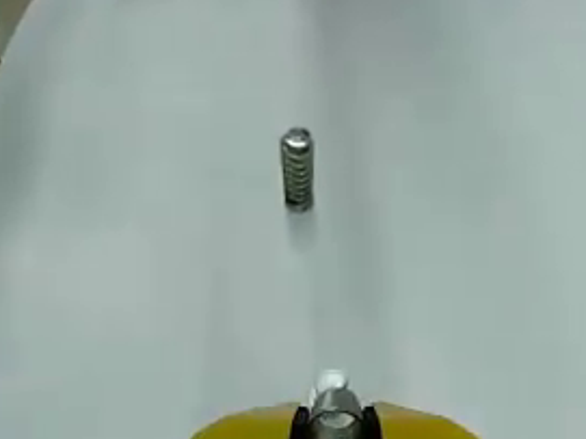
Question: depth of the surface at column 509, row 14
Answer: roughly 0.339 m

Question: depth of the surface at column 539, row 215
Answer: roughly 0.246 m

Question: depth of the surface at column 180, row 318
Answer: roughly 0.224 m

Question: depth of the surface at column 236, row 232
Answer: roughly 0.246 m

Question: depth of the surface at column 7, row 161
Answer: roughly 0.276 m

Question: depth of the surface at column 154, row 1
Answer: roughly 0.351 m

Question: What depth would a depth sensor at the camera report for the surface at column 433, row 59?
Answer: roughly 0.308 m

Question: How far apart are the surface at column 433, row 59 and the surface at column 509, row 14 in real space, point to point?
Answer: roughly 0.110 m

